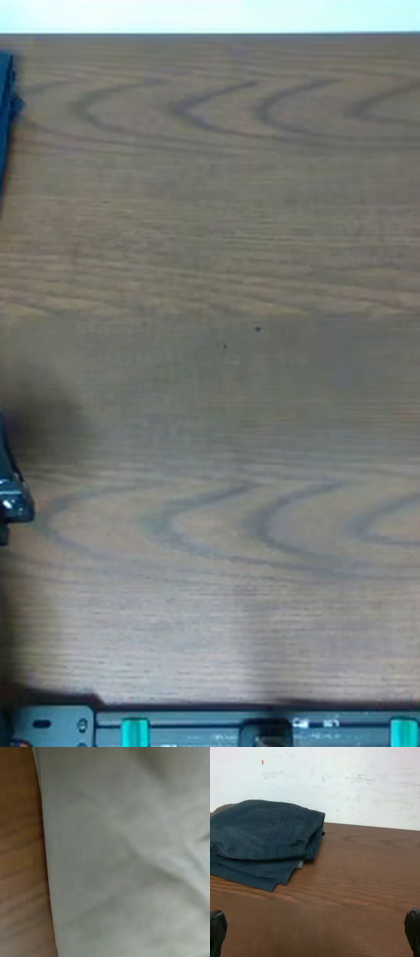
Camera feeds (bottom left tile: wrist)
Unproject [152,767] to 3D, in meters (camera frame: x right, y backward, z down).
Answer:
(0.023, -0.146, -0.041)

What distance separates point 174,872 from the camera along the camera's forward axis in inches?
6.60

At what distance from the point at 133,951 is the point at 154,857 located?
0.185 ft

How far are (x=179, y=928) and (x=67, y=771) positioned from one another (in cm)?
11.4

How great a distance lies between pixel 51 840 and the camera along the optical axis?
0.442 feet

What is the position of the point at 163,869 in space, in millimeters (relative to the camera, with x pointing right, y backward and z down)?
(31, -164, 9)

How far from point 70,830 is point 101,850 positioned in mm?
20

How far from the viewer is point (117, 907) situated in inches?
6.48

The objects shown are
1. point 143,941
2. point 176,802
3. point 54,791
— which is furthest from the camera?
point 143,941

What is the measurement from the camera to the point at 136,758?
14.2cm

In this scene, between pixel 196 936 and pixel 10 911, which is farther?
pixel 196 936

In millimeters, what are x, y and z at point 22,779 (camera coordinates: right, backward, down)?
(-34, -121, -30)

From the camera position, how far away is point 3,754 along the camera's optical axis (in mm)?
114

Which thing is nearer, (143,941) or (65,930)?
(65,930)

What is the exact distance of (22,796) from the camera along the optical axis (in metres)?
0.12

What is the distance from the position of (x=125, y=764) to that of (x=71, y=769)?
0.03 m

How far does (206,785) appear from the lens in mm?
155

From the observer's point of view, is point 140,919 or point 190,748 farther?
point 140,919

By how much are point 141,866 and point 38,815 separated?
0.204 feet

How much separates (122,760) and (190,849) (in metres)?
0.06

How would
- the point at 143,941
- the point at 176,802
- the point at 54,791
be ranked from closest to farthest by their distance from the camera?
the point at 54,791
the point at 176,802
the point at 143,941

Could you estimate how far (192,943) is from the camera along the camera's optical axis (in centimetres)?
19.1

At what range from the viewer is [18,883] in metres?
0.13
